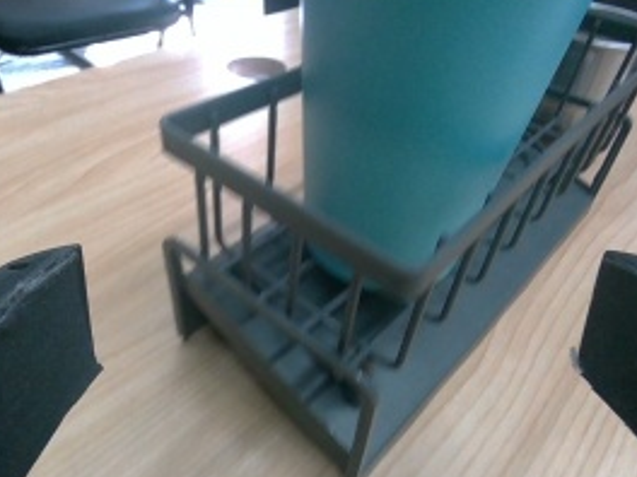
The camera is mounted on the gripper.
Is the point at (594,99) at a shallower depth than the point at (249,15)?
Answer:
Yes
The point at (66,381) is it farther from camera than the teal cup at (433,109)?
Answer:
No
Which object has the greater depth, the point at (107,389) or the point at (500,340)?
Answer:
The point at (500,340)
